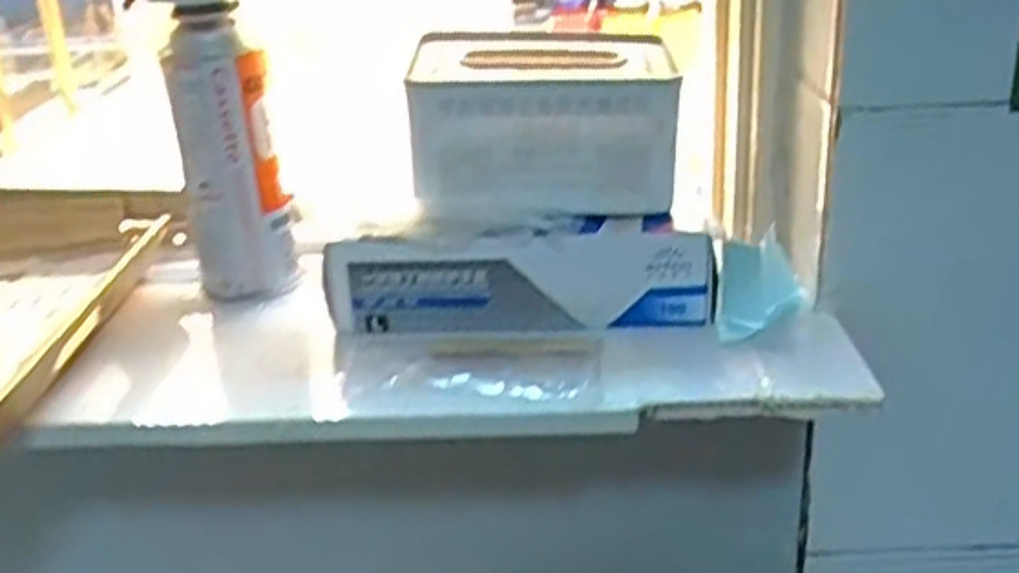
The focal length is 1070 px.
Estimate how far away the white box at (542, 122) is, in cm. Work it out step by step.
Opposite edges: (408, 118), (677, 123)
Actual size: about 16.0 cm
Size in the image = sqrt((677 - 408)^2 + (123 - 118)^2) = 269 px
Depth = focal length * actual size / size in the image = 1070 * 16.0 / 269 = 63.6 cm
